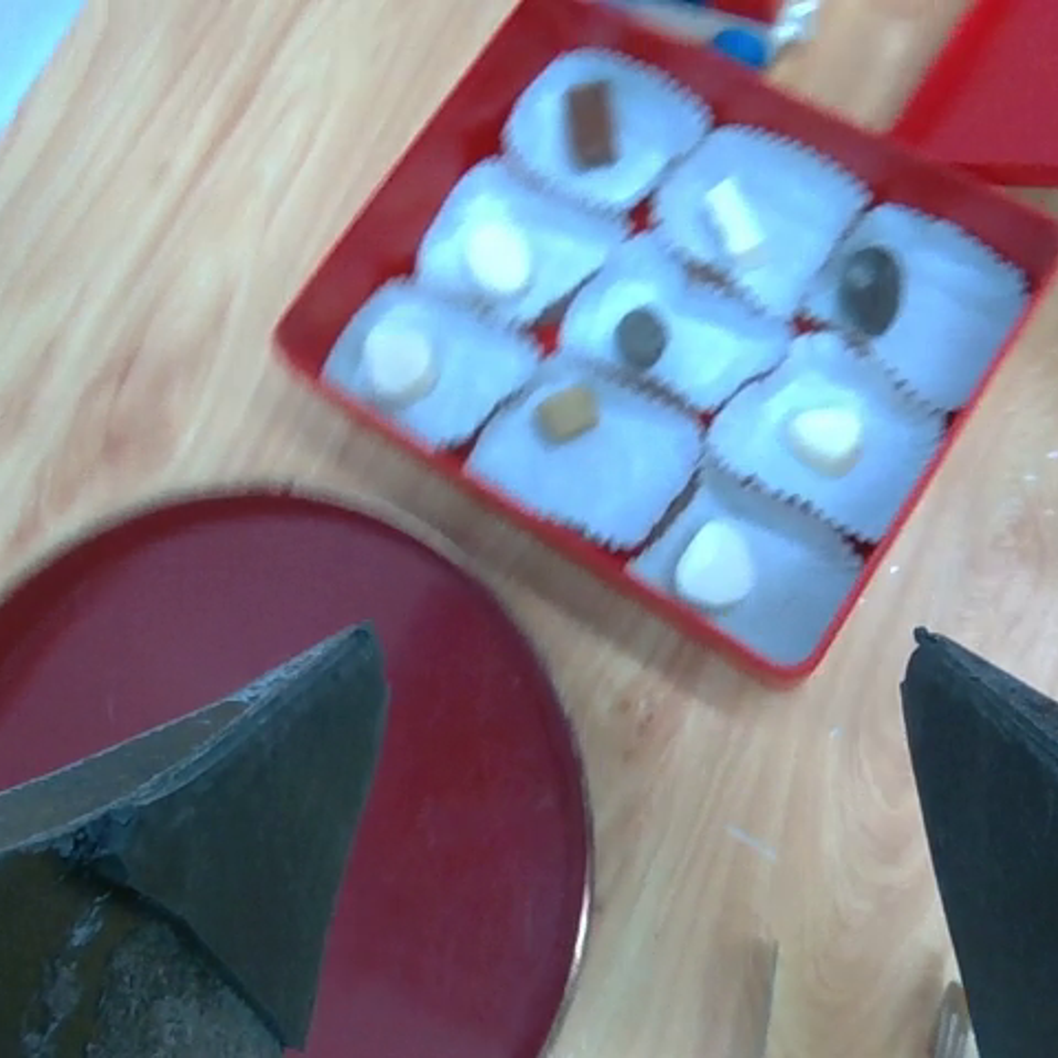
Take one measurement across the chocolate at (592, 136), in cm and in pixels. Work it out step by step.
Actual span ~ 4.0 cm
Opposite edges: (585, 84), (597, 169)
Apparent span = sqrt((597 - 585)**2 + (169 - 84)**2) = 86 px
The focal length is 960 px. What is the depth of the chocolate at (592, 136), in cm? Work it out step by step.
Depth = focal length * actual span / apparent span = 960 * 4.0 / 86 = 44.7 cm
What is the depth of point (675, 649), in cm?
39.2
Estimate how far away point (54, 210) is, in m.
0.478
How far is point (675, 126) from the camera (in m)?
0.421
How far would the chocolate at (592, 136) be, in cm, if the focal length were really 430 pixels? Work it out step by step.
Depth = focal length * actual span / apparent span = 430 * 4.0 / 86 = 20.0 cm
